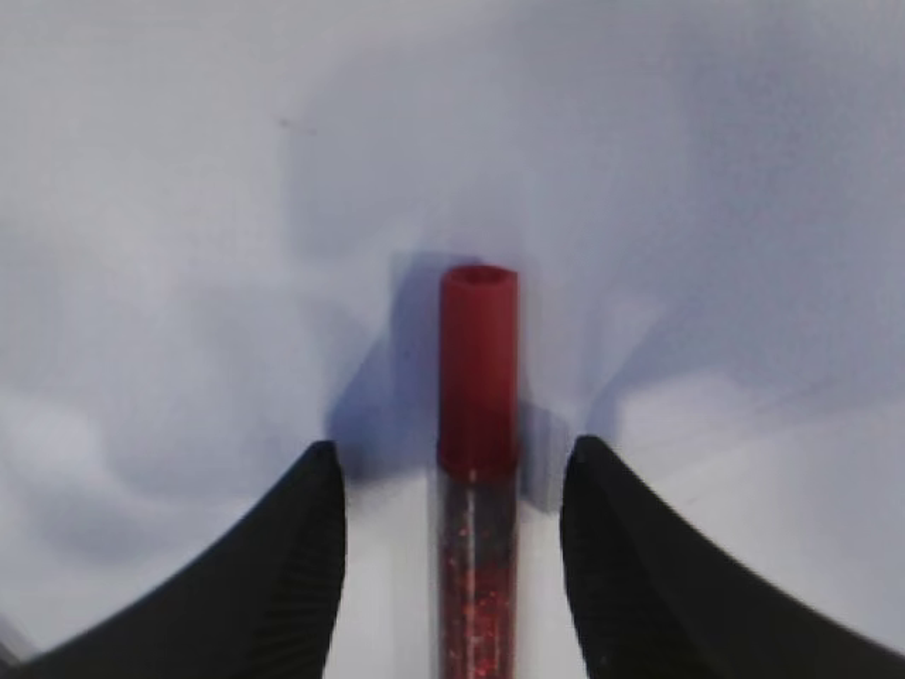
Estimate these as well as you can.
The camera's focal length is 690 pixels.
> Give the pixel coordinates of a red glue pen.
column 477, row 426
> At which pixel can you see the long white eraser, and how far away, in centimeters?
I can't tell, because I don't see any long white eraser.
